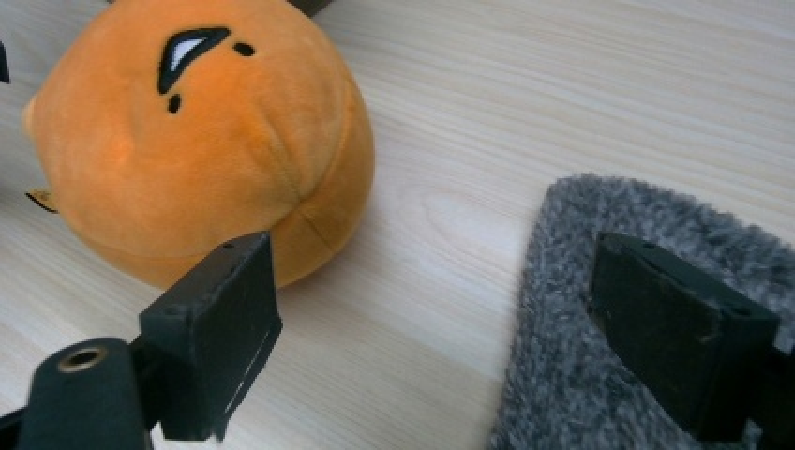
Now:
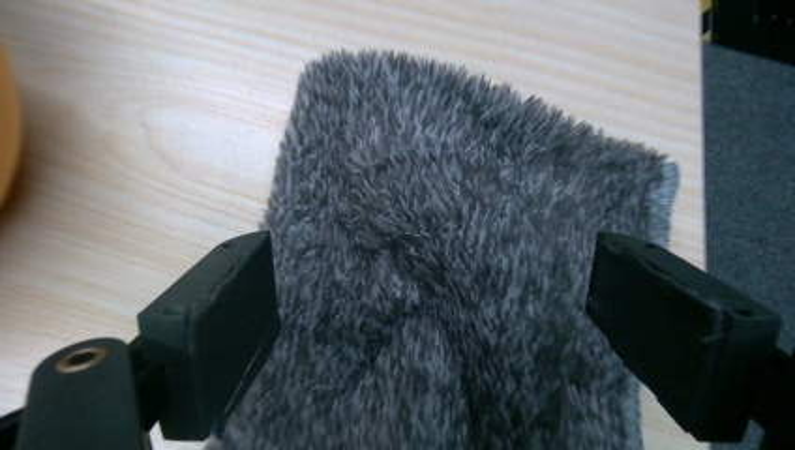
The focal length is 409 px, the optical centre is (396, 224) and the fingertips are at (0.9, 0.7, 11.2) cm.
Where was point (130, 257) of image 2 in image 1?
[415, 297]
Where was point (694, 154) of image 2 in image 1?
out of view
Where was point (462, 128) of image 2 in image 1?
[693, 242]
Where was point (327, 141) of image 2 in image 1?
[574, 237]
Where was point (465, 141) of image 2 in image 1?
[697, 252]
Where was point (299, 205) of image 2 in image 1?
[550, 280]
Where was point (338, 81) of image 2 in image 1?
[589, 195]
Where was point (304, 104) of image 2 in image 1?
[557, 207]
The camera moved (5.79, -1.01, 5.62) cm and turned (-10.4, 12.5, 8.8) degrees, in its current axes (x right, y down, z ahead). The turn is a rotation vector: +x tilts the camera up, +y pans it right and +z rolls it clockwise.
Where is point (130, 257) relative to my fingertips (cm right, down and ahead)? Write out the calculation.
Same point in image 1: (415, 297)
Lens distortion: small
Without the rotation = (415, 297) rotated by (10.4, -12.5, -8.8) degrees = (331, 226)
Disparity in x = 331 - 130 = 201 px
Pixels from centre = 331 - 396 = -65 px
Depth = (focal length * move right - pixels from centre * move ahead) / disparity = (409 * 5.79 - (-65) * 5.62) / 201 = (2368.11 - (-365.3)) / 201 = 2733.41 / 201 = 13.6 cm
Right of the camera: about -9.0 cm
Down from the camera: about 1.1 cm
Offset = (right, down, depth) - fingertips = (-9.0, 1.1, 13.6) - (0.9, 0.7, 11.2) = (-9.9, 0.4, 2.4) cm
Between the fingers? no
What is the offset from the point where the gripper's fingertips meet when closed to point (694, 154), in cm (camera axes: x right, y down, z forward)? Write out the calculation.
Same point in image 1: out of view, so can't triangulate
Depth: about 16.5 cm
Right of the camera: about 12.2 cm
Down from the camera: about -2.9 cm
Offset = (right, down, depth) - fingertips = (12.2, -2.9, 16.5) - (0.9, 0.7, 11.2) = (11.3, -3.6, 5.3) cm
Between the fingers? no
